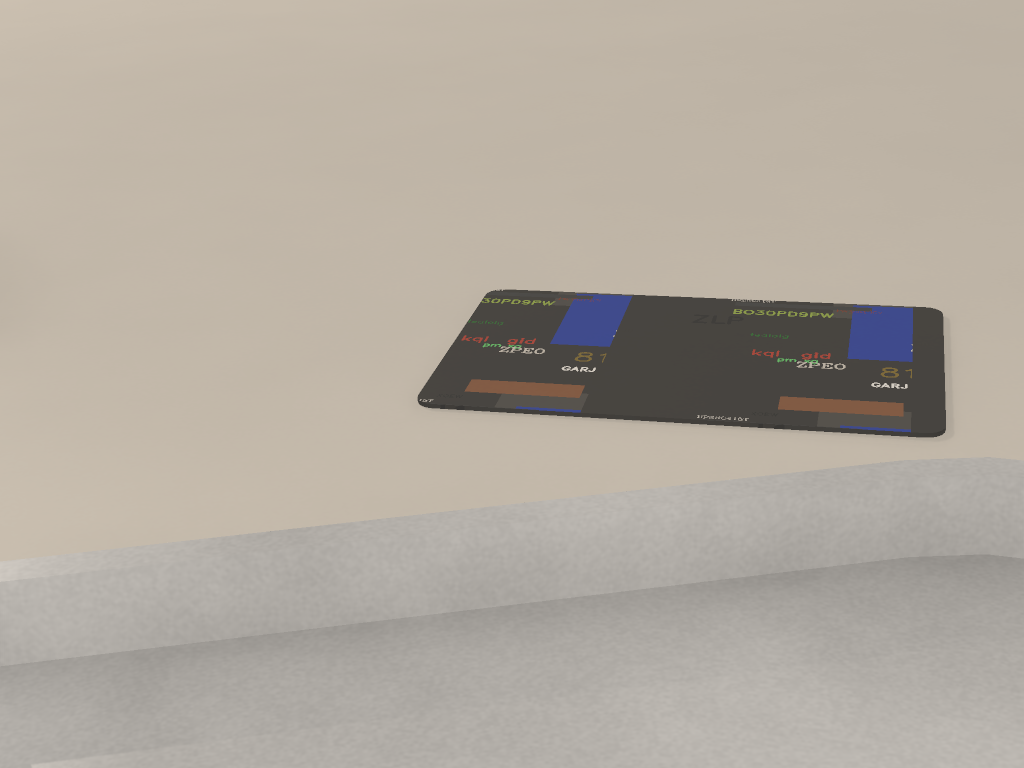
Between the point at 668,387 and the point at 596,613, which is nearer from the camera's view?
the point at 596,613

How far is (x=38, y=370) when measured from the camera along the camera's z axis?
0.29m

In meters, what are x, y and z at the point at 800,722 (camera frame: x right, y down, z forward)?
(0.032, 0.038, 0.182)

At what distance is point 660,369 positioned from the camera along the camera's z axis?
280 millimetres

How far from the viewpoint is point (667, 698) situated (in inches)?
7.39

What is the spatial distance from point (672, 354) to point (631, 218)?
0.08m

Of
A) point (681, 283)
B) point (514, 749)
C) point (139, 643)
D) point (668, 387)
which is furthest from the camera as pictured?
point (681, 283)

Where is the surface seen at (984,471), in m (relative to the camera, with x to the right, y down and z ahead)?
(0.061, 0.011, 0.211)

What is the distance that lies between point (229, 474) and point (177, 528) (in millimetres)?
17

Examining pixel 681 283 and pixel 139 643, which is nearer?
pixel 139 643

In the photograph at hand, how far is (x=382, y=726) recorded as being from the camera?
7.29 inches

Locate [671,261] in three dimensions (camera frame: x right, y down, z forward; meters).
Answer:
(0.032, -0.025, 0.332)

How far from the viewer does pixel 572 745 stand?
18.0 centimetres

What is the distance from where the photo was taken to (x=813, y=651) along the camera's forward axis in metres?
0.20

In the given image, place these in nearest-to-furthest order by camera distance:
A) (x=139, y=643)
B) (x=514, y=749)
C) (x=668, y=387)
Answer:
1. (x=514, y=749)
2. (x=139, y=643)
3. (x=668, y=387)

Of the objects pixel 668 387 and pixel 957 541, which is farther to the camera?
pixel 668 387

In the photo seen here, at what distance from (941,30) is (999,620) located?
1.169ft

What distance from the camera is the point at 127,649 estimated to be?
20.2 cm

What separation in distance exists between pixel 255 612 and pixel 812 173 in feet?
0.73

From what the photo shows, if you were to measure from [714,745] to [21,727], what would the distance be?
0.260 feet

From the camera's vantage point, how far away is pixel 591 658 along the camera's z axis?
0.643 feet

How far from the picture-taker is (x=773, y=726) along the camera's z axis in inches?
7.16
